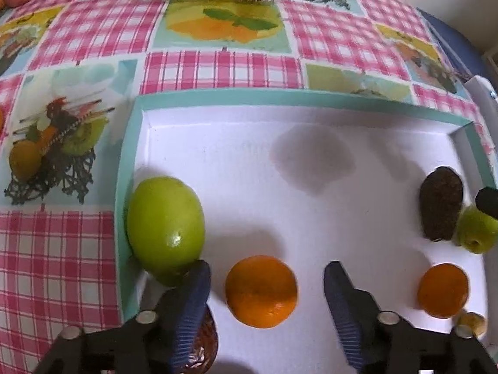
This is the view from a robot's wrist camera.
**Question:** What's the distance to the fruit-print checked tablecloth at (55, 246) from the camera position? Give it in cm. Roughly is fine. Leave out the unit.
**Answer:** 12

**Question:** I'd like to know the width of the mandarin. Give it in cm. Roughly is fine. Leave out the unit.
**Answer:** 3

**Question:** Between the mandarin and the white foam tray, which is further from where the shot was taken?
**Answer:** white foam tray

